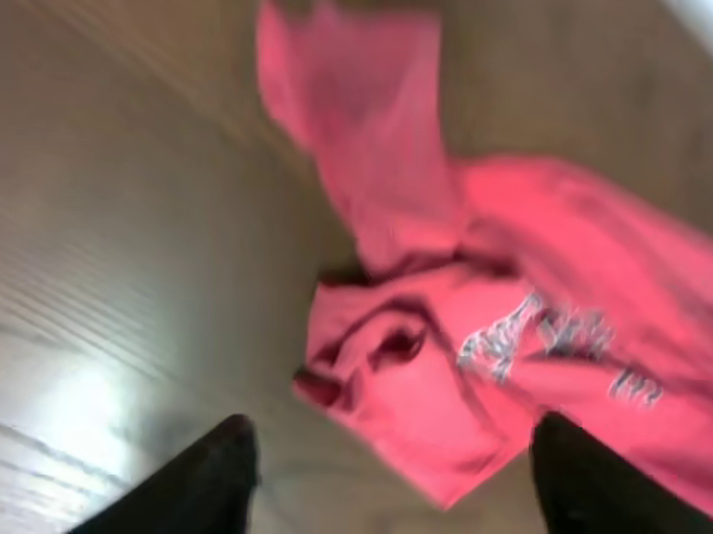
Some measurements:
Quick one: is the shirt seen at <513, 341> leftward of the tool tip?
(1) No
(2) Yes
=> (1)
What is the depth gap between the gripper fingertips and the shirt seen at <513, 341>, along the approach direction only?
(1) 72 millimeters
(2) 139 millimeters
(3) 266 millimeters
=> (3)
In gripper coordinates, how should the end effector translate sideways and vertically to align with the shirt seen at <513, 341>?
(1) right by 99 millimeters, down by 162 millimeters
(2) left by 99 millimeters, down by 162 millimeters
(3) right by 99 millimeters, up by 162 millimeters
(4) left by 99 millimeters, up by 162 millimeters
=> (1)
